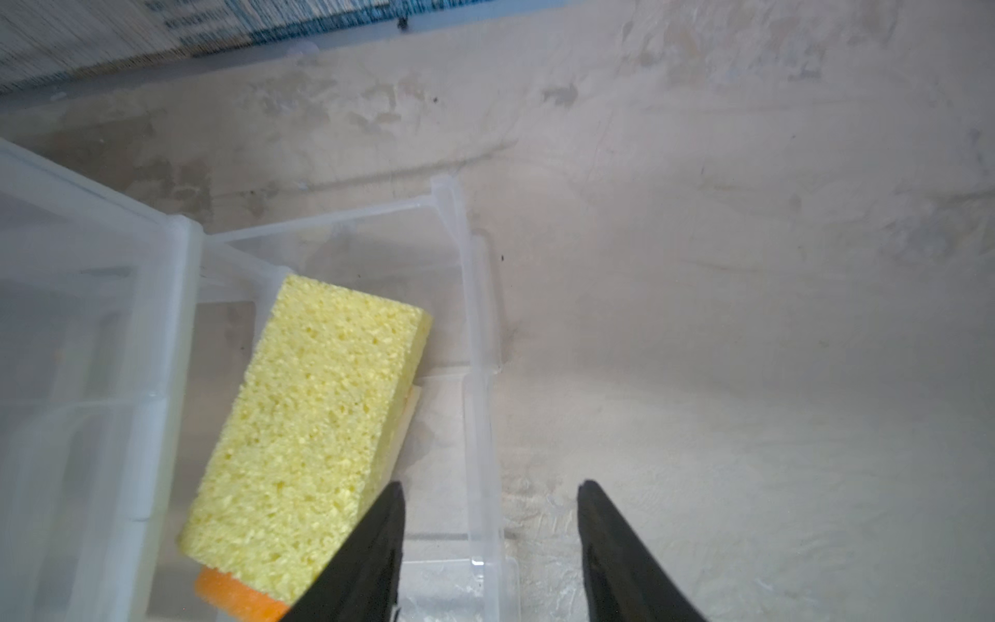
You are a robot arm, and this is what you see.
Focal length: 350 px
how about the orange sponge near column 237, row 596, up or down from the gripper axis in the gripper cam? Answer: Down.
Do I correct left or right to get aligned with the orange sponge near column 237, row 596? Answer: Left.
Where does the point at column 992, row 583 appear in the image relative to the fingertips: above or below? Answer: Below.
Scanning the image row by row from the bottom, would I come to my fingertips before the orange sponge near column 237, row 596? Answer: No.
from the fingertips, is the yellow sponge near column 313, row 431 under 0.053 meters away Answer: No.
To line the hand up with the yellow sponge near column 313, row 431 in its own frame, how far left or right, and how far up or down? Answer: Left 0.081 meters, down 0.028 meters.
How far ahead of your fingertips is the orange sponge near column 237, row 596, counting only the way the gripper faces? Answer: Roughly 0.023 meters.
